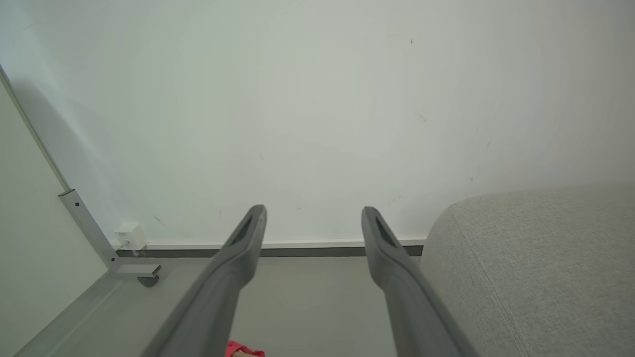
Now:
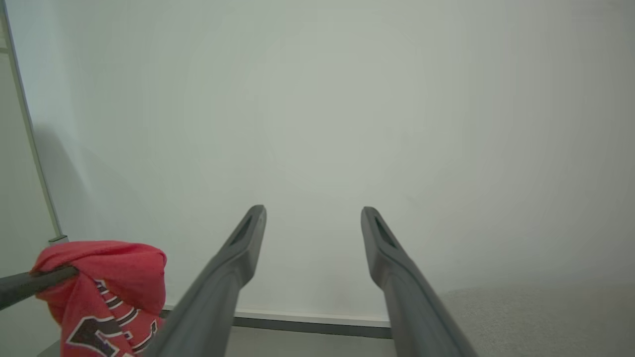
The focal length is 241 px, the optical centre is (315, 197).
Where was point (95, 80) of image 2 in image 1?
[60, 16]
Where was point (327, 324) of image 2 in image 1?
[339, 248]
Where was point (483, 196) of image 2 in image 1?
[499, 104]
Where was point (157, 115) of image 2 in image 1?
[134, 47]
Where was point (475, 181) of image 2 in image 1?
[490, 87]
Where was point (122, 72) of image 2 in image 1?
[86, 0]
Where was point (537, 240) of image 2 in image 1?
[553, 149]
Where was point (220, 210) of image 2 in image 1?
[220, 148]
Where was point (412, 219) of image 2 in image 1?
[421, 137]
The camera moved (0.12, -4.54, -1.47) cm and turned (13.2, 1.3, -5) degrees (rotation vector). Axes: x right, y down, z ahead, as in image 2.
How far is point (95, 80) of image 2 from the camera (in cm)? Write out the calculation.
Match in image 1: (60, 16)
Lens distortion: too large to triangulate
Depth ≈ 69.3 cm
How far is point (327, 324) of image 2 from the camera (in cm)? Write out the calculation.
Match in image 1: (339, 248)
Lens distortion: small
With the camera's turn undone = (339, 248) rotated by (-13.2, -1.3, 5) degrees = (328, 312)
Disparity in y = 312 − 324 = -12 px
Pixels from centre = 312 − 197 = 115 px
Depth = (focal length × move down − pixels from centre × move ahead) ÷ disparity = (241 × (-4.54) − 115 × (-1.47)) ÷ (-12) = (-1094.14 − (-169.05)) ÷ (-12) = -925.09 ÷ (-12) = 77.1 cm
